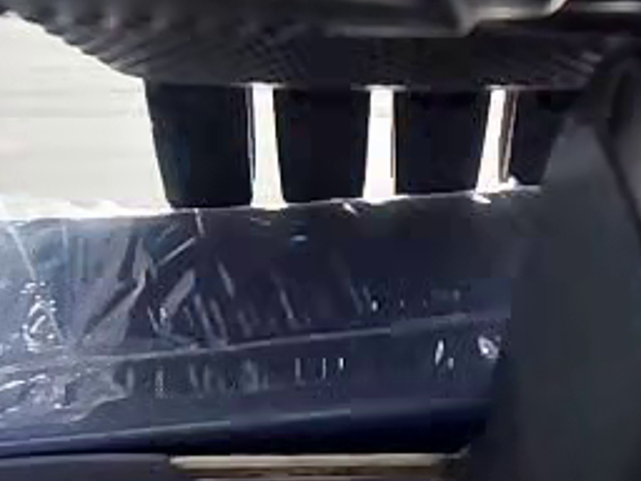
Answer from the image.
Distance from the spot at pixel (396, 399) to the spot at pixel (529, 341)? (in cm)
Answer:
roughly 2.0 cm
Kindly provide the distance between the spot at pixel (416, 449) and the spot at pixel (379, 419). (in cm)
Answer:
Estimated: 0.6 cm.
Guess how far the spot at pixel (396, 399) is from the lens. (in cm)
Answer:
The depth is 7.5 cm.
